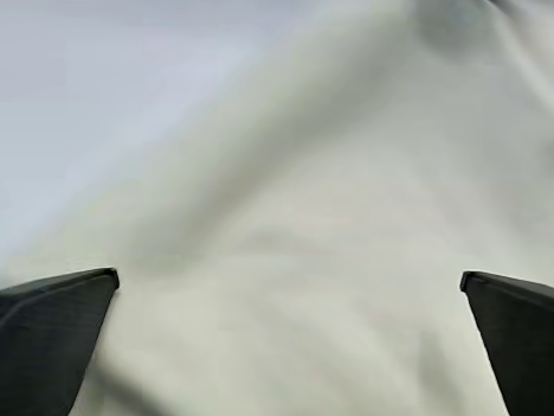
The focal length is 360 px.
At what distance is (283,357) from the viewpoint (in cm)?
10.3

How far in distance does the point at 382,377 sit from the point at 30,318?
91 mm

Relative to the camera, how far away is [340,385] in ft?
0.328

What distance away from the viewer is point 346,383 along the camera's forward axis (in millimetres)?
100

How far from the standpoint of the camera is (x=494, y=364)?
80mm

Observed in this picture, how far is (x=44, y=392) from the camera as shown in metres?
0.071

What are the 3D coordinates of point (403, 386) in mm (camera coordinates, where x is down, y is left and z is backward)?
(54, -38, -101)

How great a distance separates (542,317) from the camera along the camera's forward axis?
0.064 m

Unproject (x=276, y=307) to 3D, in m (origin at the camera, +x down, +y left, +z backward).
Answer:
(0.032, 0.000, -0.111)

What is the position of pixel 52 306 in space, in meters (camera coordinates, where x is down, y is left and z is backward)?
(0.020, 0.046, -0.075)

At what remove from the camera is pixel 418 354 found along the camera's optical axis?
0.349ft

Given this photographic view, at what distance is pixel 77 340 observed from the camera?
8.3 cm

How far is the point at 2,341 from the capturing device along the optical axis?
0.061 meters
